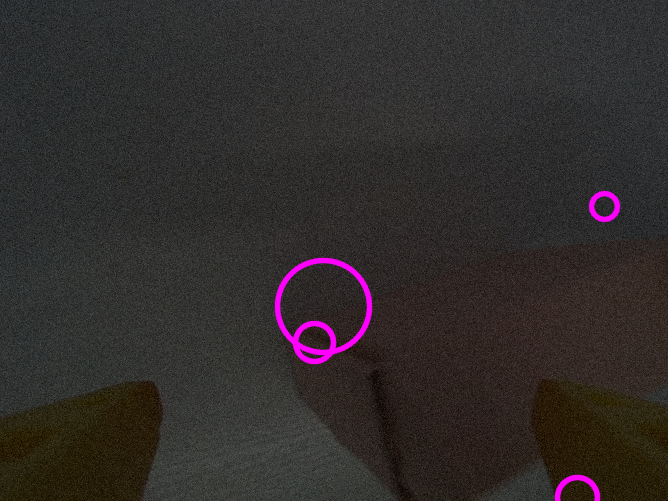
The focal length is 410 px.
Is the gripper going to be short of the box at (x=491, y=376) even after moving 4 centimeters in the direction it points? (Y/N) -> N
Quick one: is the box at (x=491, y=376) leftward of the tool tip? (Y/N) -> N
